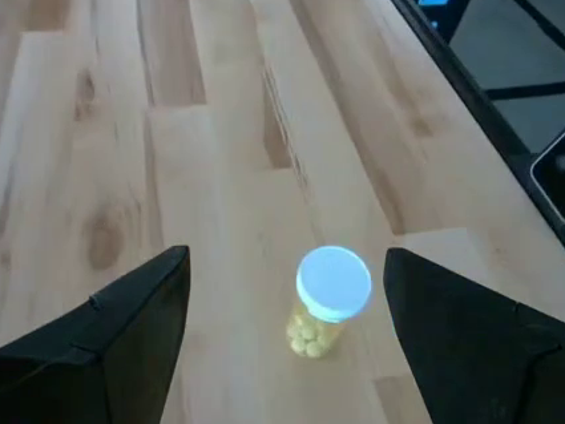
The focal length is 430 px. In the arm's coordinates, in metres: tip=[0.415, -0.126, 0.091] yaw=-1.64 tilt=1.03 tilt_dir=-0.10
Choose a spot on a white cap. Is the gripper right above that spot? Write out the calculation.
White cap: pixel (331, 299)
Going straight down, the gripper lands at: (269, 384)
Gap right in the picture ~ 0.018 m
Gap up in the picture ~ 0.011 m
Picture right, in the arm's axes = (cos(yaw), sin(yaw)) = (cos(-1.64), sin(-1.64)) = (-0.069, -0.998)
Picture up, in the arm's axes = (-sin(yaw), cos(yaw)) = (0.998, -0.069)
Move = gap right * picture right + gap up * picture up = 0.018 * (-0.069, -0.998) + 0.011 * (0.998, -0.069) = (0.010, -0.019) m
Target = tip + move = (0.415, -0.126) + (0.010, -0.019) = (0.425, -0.145) m
Length of the move = sqrt(0.010**2 + (-0.019)**2) = 0.021 m
Lined up (within 0.02 m)? 0.021 >= 0.02, so no
